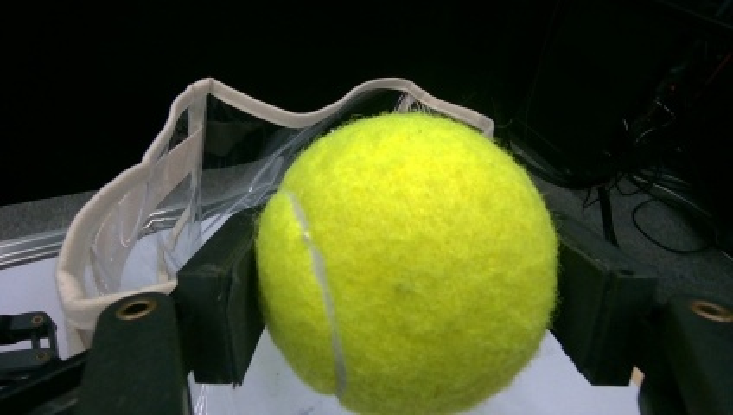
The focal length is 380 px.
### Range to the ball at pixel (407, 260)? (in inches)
2.4 in.

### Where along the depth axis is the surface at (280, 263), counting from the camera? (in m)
0.070 m.

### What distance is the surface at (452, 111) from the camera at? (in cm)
35.3 cm.

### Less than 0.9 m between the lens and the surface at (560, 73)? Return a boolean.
False

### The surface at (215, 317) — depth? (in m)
0.068 m.

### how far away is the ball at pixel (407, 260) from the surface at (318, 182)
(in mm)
22 mm.

